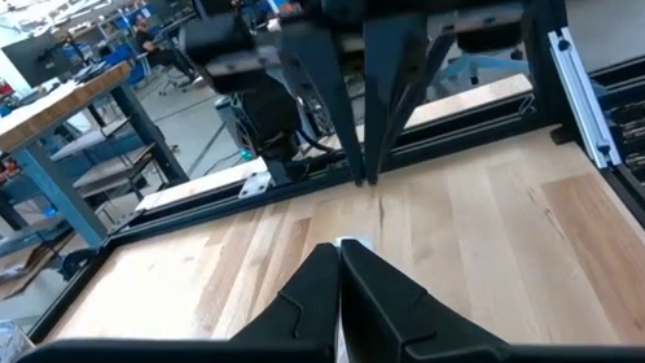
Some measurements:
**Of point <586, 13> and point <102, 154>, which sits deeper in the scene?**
point <586, 13>

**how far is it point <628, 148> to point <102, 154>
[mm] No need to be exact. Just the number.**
2015

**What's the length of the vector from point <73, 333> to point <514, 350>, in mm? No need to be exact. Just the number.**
669

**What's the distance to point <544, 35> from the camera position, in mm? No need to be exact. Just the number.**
468

